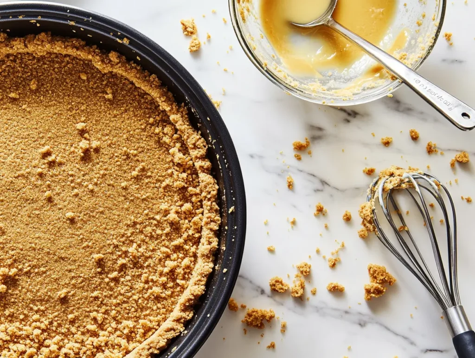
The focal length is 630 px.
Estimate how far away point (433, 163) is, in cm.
38.4
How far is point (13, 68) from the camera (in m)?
0.349
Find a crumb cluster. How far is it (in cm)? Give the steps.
Position in the image: (377, 281)
Opposite edges: (369, 300), (383, 266)
Apparent size = sqrt((383 - 369)^2 + (300 - 266)^2) = 37 px
Actual size: about 2.2 cm
Distance = focal length * actual size / apparent size = 630 * 2.2 / 37 = 37.5 cm
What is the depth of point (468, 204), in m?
0.383
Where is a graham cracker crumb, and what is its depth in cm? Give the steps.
Position in the image: (258, 317)
Opposite edges: (240, 321), (275, 314)
Apparent size = sqrt((275 - 240)^2 + (321 - 314)^2) = 36 px
Actual size: about 2.1 cm
Distance = focal length * actual size / apparent size = 630 * 2.1 / 36 = 36.8 cm
